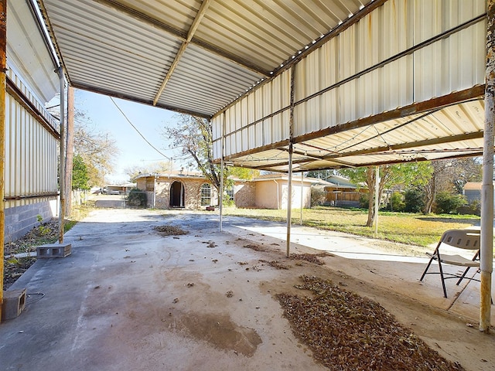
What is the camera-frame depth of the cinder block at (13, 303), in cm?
232.4
